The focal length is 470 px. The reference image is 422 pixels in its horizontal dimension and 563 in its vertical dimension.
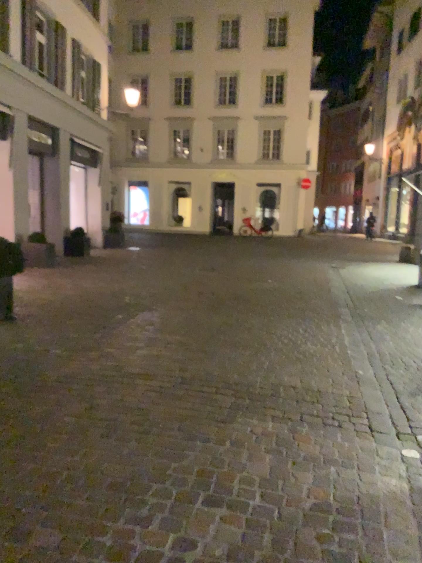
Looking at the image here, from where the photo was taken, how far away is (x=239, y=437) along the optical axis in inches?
111

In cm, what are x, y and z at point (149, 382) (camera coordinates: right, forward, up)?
(-47, 362, -82)

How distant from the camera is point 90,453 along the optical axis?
2.59 meters

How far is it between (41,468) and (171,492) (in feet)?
2.34

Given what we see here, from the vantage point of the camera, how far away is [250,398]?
3.41 meters

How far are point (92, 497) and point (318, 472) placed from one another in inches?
45.6

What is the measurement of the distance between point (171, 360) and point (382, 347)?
2195 mm

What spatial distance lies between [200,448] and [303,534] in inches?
31.5

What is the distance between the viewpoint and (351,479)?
245cm

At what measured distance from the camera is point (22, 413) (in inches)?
121

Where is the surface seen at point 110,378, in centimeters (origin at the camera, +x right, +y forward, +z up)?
(-79, 369, -81)

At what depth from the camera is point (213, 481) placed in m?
2.35

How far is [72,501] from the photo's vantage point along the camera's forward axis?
218 cm

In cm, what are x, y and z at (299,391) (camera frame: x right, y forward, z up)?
(67, 358, -88)

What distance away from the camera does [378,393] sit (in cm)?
364

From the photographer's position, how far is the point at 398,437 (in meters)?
2.94
